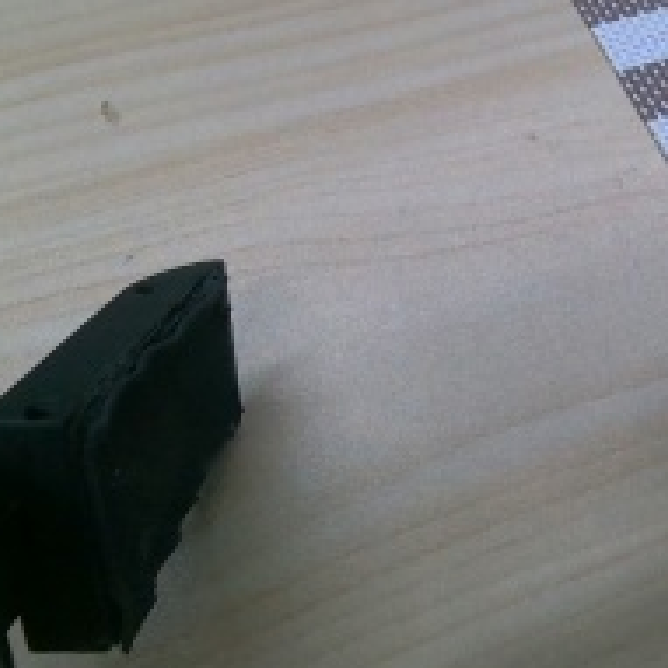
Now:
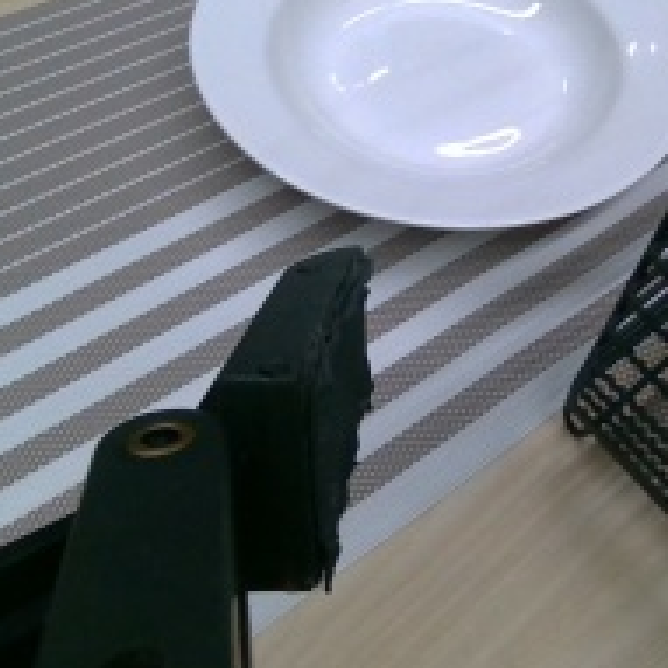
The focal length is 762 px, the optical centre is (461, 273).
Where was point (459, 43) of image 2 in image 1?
out of view
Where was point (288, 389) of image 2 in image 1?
on the gripper
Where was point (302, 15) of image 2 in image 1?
out of view
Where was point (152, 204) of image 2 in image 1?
out of view
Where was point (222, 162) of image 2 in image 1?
out of view
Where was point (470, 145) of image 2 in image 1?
out of view
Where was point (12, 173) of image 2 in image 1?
out of view
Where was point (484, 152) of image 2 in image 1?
out of view
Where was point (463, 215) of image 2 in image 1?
out of view
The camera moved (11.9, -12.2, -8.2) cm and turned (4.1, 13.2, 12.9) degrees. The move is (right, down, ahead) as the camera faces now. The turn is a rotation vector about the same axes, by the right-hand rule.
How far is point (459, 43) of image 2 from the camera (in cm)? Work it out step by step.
Same point in image 1: out of view, so can't triangulate
Depth by eye ≈ 35.6 cm
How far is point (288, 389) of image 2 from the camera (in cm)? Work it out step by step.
Same point in image 1: it moves with the camera, so can't triangulate
Depth by eye ≈ 7.2 cm
